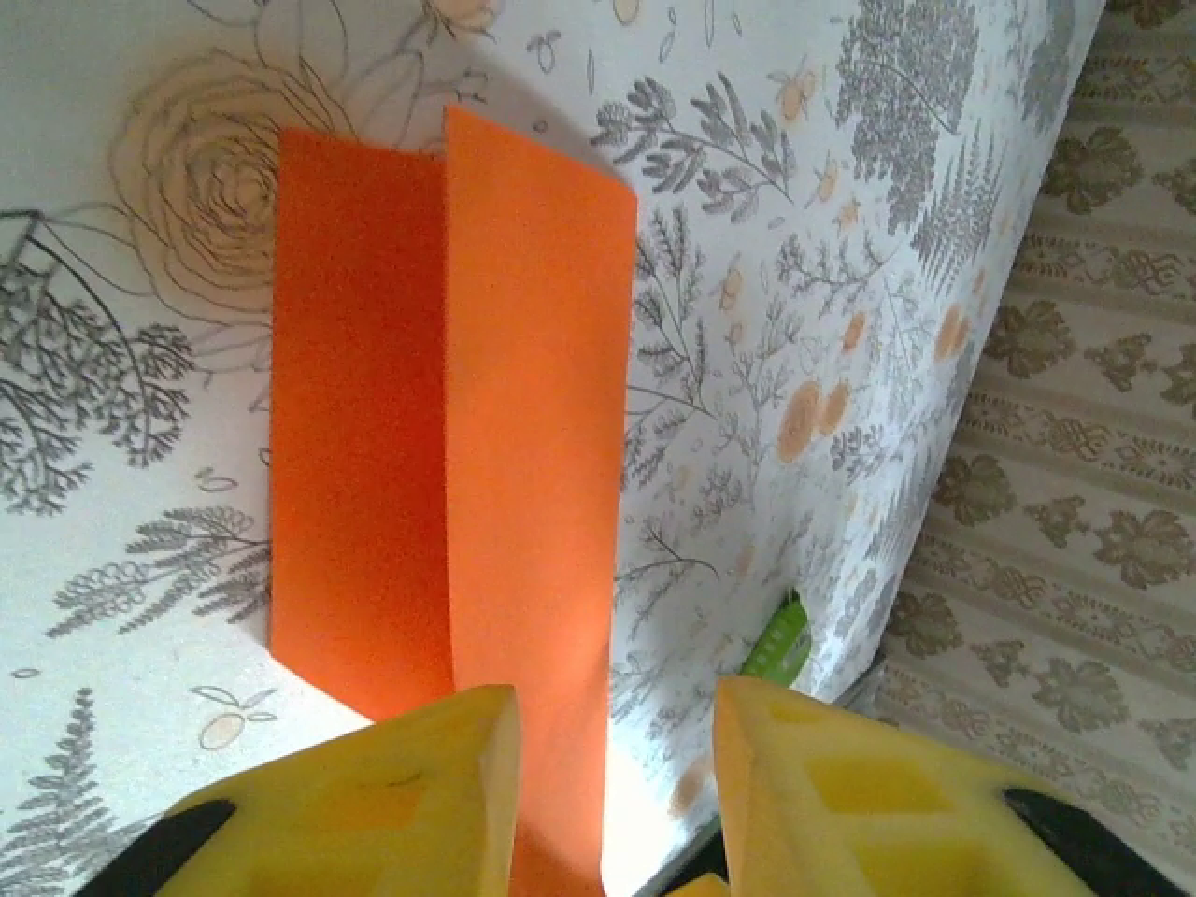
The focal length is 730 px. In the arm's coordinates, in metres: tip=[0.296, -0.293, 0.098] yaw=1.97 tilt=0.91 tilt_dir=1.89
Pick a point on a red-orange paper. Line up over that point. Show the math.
Red-orange paper: pixel (455, 288)
Where the gripper would land: (324, 534)
Offset right in the picture ~ 0.022 m
Offset up in the picture ~ 0.042 m
Picture right, in the arm's axes = (cos(yaw), sin(yaw)) = (cos(1.97), sin(1.97)) = (-0.389, 0.921)
Picture up, in the arm's axes = (-sin(yaw), cos(yaw)) = (-0.921, -0.389)
Move = offset right * picture right + offset up * picture up = 0.022 * (-0.389, 0.921) + 0.042 * (-0.921, -0.389) = (-0.047, 0.004) m
Goal = tip + move = (0.296, -0.293) + (-0.047, 0.004) = (0.249, -0.289) m
Distance to move = sqrt((-0.047)**2 + 0.004**2) = 0.047 m
Lined up before the move (within 0.02 m)? 0.047 >= 0.02, so no
